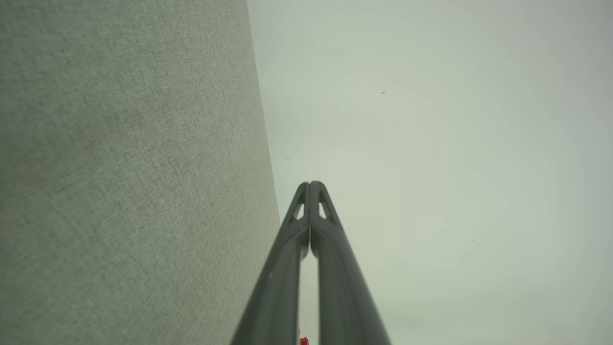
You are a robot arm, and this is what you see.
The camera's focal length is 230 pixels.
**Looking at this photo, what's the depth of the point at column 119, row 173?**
14.9 cm

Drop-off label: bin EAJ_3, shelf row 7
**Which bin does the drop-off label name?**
The label names bin EAJ_3.

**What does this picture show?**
A dark gripper points toward a plain pale surface, with a grey textured surface on the left and a bit of red near the bottom.

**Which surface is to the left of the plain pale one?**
The grey textured surface

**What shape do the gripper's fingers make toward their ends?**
They taper to a narrow, rounded tip.

